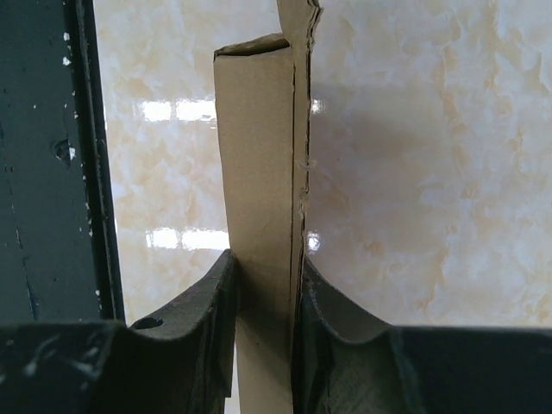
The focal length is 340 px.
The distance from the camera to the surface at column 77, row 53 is 24.6 cm.
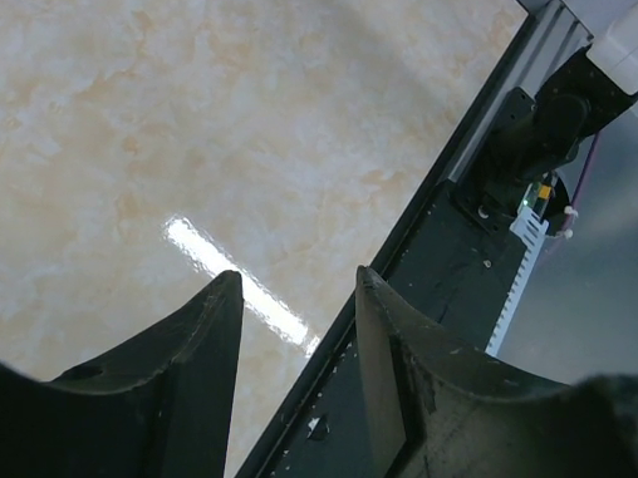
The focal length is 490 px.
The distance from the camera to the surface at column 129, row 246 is 33.8 cm.
